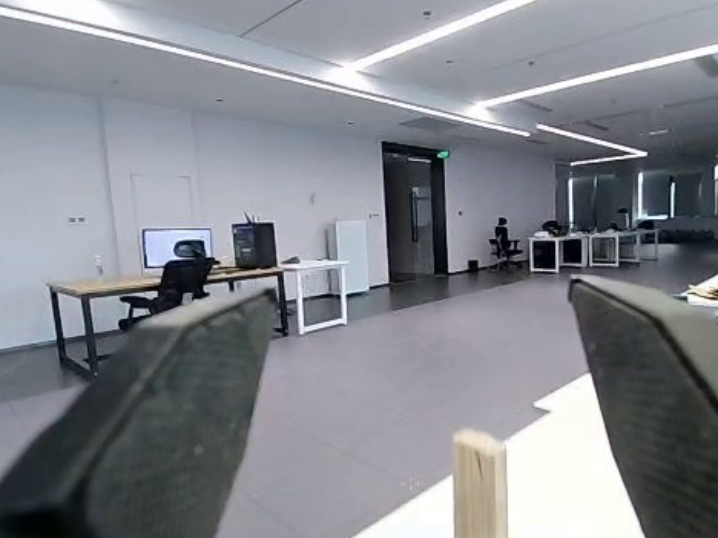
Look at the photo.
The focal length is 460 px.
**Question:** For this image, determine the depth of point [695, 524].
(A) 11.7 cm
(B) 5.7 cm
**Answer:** B

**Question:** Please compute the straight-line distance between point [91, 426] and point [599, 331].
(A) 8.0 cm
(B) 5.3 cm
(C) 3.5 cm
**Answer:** A

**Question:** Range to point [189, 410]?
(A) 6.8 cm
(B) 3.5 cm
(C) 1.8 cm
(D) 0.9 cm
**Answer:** A

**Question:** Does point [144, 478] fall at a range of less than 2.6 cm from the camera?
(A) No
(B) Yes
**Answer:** A

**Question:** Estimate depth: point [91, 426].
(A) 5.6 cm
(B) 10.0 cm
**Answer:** A

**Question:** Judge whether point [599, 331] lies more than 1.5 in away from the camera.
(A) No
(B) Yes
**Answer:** B

